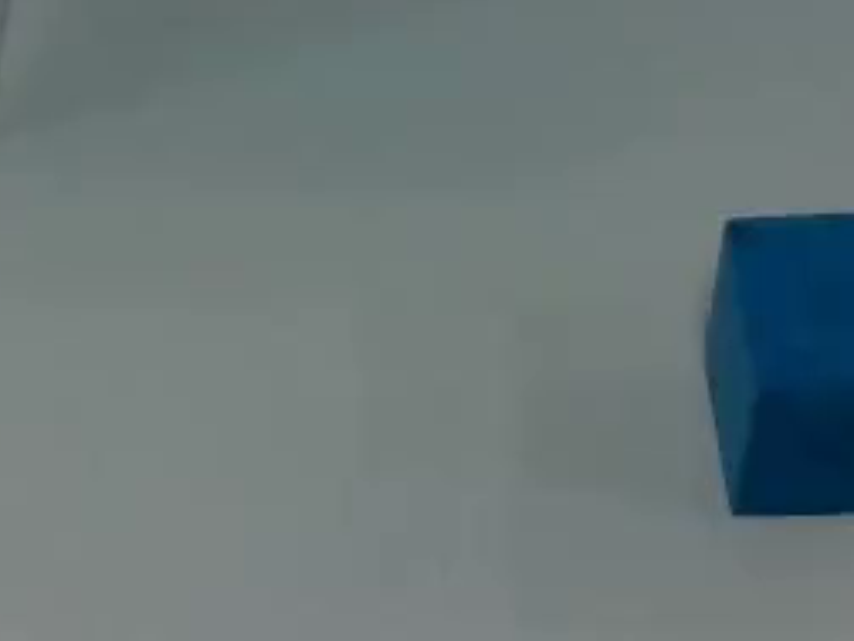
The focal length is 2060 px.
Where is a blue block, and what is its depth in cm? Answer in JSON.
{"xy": [845, 347], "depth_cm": 44.0}
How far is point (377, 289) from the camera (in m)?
0.53
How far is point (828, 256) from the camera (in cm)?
45.6
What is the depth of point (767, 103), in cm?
56.1
